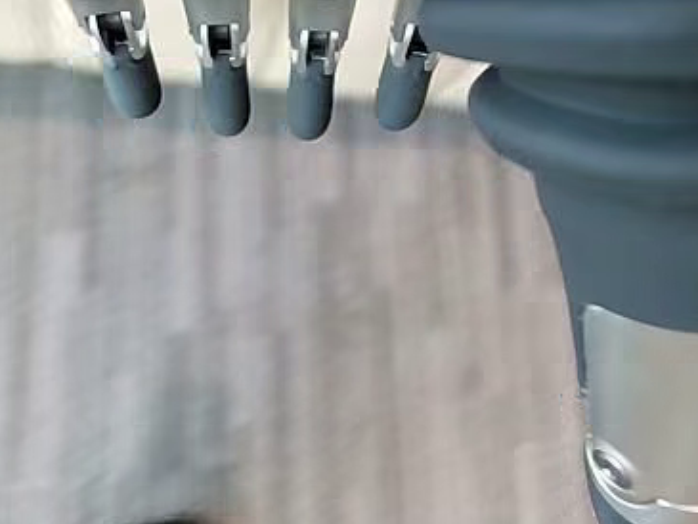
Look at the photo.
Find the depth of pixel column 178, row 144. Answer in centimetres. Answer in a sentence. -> Measured from the camera, pixel column 178, row 144 is 64.0 cm away.
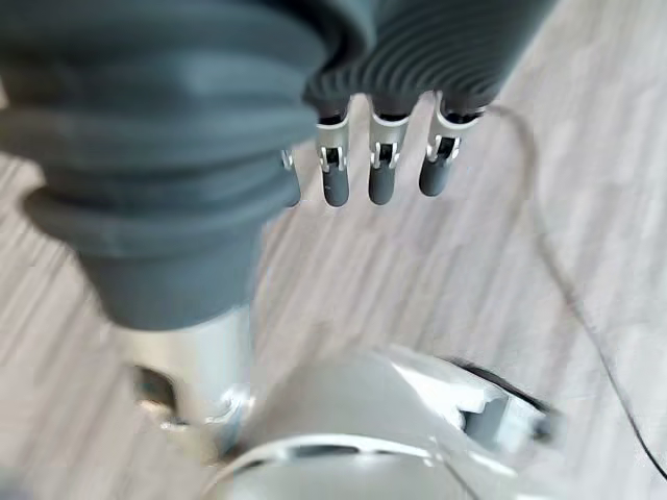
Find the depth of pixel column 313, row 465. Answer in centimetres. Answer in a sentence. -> Measured from the camera, pixel column 313, row 465 is 13.2 cm away.
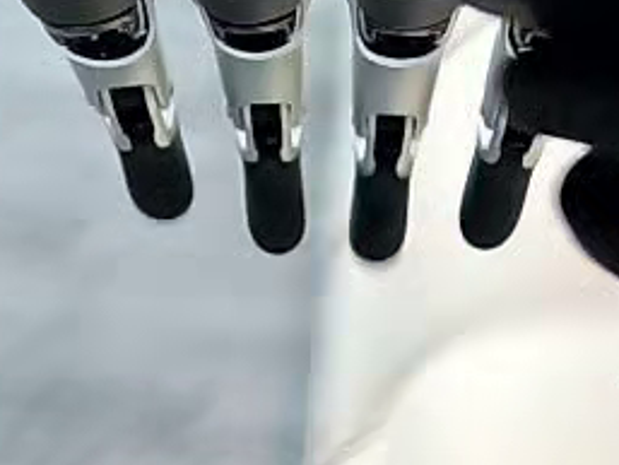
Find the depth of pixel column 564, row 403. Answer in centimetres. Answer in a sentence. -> Measured from the camera, pixel column 564, row 403 is 28.6 cm away.
